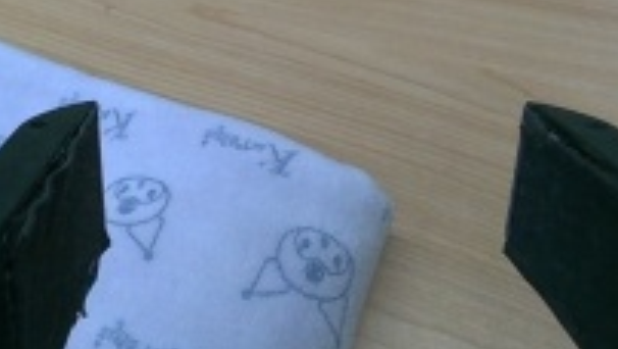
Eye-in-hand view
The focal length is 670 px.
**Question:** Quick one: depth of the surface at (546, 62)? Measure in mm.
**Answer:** 240 millimeters

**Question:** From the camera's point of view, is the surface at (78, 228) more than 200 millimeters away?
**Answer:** no

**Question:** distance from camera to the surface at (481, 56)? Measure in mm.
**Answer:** 243 millimeters

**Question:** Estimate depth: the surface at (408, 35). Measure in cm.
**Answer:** 25 centimeters

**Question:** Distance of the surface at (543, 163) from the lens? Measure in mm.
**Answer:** 92 millimeters

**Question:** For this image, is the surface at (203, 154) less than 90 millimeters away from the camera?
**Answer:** no

